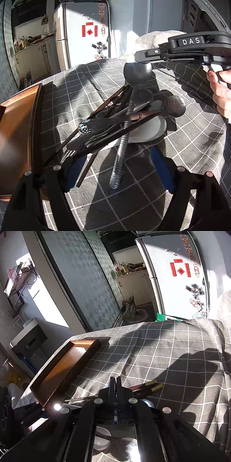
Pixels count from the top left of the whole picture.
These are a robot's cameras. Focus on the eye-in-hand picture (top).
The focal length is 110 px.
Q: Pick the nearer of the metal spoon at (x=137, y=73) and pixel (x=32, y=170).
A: pixel (x=32, y=170)
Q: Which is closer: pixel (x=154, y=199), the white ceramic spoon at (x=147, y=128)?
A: pixel (x=154, y=199)
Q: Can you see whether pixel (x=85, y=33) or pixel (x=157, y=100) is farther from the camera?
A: pixel (x=85, y=33)
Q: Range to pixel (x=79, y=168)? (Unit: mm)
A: 86
